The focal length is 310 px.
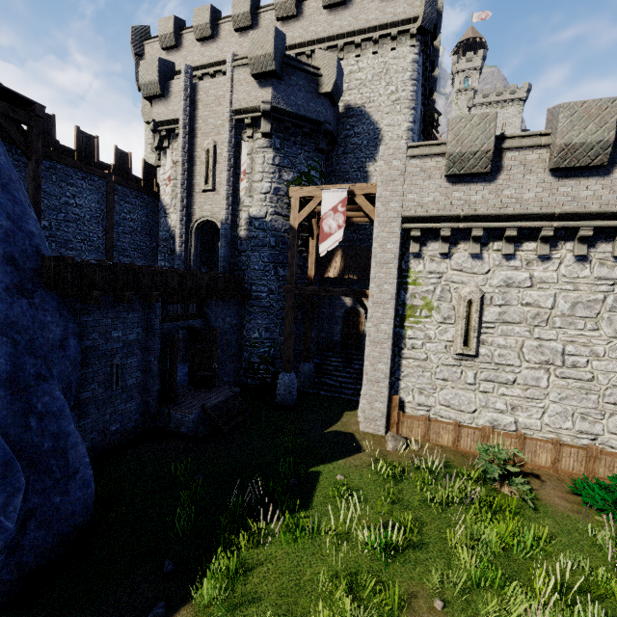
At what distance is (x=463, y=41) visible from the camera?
7075 cm

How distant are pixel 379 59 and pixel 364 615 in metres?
23.1

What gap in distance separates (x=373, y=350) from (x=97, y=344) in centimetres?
912

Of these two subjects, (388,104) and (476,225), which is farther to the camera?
(388,104)

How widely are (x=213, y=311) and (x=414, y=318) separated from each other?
8.55 m

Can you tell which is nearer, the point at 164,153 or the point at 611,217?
the point at 611,217

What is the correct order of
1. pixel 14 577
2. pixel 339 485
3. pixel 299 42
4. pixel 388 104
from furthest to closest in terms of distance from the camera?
pixel 299 42 → pixel 388 104 → pixel 339 485 → pixel 14 577

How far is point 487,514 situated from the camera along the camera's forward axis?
791cm

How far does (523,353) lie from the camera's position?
10.6 m

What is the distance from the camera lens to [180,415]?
1095 cm

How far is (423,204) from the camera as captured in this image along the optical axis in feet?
36.0

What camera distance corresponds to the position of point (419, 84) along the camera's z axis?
17719 millimetres

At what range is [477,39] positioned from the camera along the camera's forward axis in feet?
227

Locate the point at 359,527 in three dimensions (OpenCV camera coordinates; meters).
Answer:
(1.13, 4.91, 6.91)

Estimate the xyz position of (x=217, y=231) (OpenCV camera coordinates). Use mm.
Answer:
(-5666, -4767, 19188)

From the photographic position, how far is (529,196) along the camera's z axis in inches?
389

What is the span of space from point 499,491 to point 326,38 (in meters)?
23.5

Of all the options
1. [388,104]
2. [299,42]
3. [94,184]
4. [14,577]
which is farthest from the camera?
[299,42]

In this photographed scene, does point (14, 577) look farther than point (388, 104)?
No

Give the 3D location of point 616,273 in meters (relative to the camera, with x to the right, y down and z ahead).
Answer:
(9.61, -1.10, 9.62)

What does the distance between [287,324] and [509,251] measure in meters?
8.96

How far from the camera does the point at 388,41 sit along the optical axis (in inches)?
682

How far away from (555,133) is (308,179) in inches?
422
